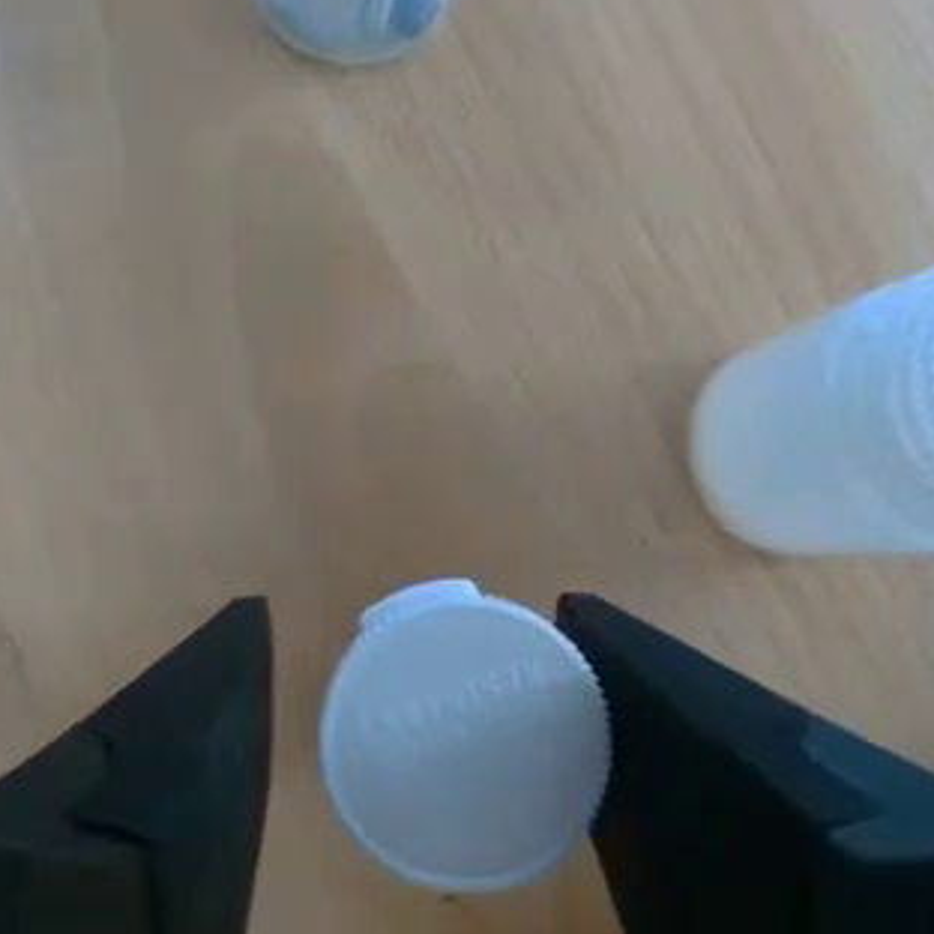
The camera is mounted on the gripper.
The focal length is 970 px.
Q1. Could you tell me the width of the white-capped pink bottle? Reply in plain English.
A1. Close to 0.026 metres.

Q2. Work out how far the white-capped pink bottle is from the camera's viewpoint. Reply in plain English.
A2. Close to 0.087 metres.

